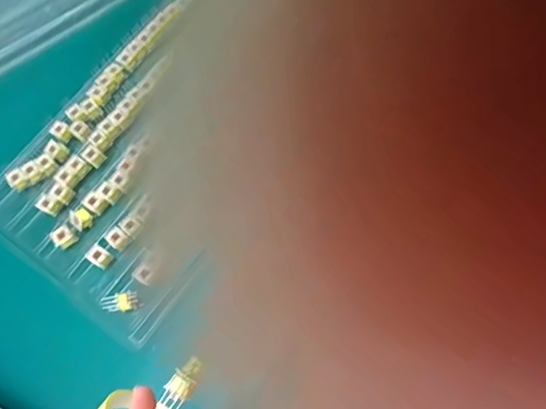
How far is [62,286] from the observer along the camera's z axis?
40.4 centimetres

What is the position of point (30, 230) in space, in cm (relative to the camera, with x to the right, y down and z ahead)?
(-21.0, 2.3, 43.0)

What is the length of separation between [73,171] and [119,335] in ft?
0.50

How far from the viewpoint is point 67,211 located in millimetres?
421

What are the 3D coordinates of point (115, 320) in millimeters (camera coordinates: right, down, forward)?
(-125, 93, 388)

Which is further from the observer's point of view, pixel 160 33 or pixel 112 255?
pixel 160 33

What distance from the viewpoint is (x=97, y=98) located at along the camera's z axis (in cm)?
46.2

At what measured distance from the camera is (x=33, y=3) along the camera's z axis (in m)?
0.54

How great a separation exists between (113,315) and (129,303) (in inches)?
0.70

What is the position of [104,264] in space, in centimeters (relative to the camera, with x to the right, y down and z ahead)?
(-13.8, 5.0, 40.3)

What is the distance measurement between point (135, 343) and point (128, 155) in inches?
6.37

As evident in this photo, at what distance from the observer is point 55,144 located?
44.9 centimetres

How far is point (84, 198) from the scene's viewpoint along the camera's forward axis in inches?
16.65

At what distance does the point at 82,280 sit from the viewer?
405 mm

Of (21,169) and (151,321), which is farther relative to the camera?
(21,169)

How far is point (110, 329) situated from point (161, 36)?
28.7 cm

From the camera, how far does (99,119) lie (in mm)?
451

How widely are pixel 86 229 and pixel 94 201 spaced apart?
0.03 m

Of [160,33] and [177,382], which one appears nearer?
[177,382]

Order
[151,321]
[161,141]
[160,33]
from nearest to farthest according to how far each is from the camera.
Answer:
1. [151,321]
2. [161,141]
3. [160,33]

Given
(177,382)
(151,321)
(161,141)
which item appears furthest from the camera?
(161,141)

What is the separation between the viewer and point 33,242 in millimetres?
426

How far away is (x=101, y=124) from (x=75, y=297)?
0.16 metres
